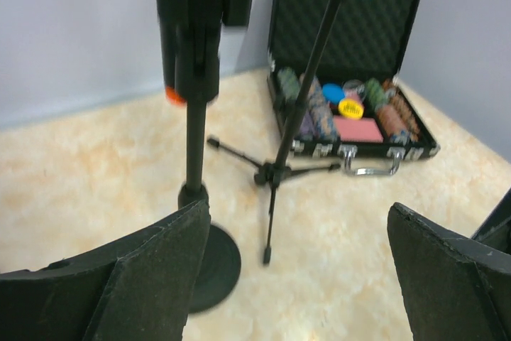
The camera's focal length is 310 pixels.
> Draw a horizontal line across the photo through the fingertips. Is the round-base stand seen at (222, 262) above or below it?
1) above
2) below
2
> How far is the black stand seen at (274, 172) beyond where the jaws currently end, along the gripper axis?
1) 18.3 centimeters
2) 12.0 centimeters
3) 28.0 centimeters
1
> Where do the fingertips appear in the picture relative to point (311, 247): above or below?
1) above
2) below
1
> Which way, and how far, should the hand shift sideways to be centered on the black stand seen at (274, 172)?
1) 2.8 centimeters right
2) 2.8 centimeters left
2
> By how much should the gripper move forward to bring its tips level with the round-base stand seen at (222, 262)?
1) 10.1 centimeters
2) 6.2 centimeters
2
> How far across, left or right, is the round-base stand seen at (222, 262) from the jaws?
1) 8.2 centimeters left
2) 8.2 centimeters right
1
